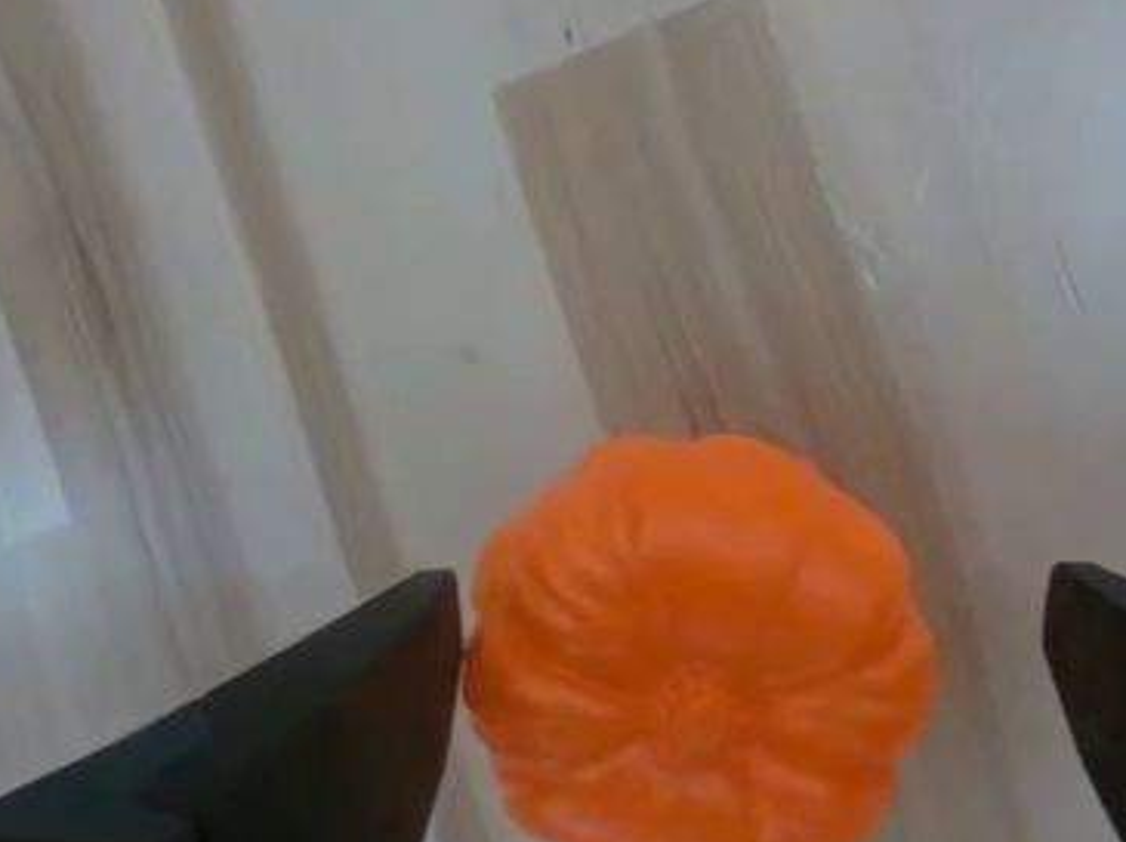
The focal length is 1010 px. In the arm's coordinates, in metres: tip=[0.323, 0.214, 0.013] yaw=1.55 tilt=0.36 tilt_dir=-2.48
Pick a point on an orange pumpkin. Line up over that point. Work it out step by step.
Orange pumpkin: at (704, 664)
Where the gripper would land: (759, 603)
Error right in the picture: about -0.004 m
Error up in the picture: about -0.003 m
Picture right, in the arm's axes = (cos(yaw), sin(yaw)) = (cos(1.55), sin(1.55)) = (0.021, 1.000)
Picture up, in the arm's axes = (-sin(yaw), cos(yaw)) = (-1.000, 0.021)
Move = error right * picture right + error up * picture up = -0.004 * (0.021, 1.000) + (-0.003) * (-1.000, 0.021) = (0.003, -0.004) m
Goal = tip + move = (0.323, 0.214) + (0.003, -0.004) = (0.326, 0.210) m
Length of the move = sqrt(0.003^2 + (-0.004)^2) = 0.005 m
Lined up before the move (within 0.02 m)? 0.005 < 0.02, so yes
